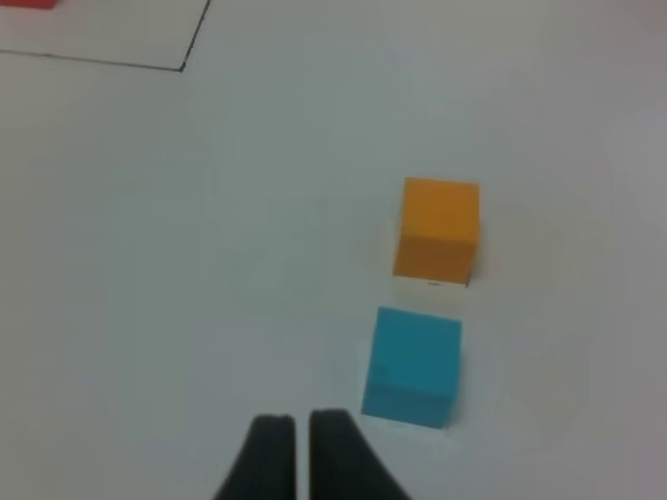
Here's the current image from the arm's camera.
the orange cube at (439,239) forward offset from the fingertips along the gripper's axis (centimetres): 26.9
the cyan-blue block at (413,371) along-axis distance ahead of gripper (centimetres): 20.6
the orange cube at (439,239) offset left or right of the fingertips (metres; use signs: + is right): 0.087
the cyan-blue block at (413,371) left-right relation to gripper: right
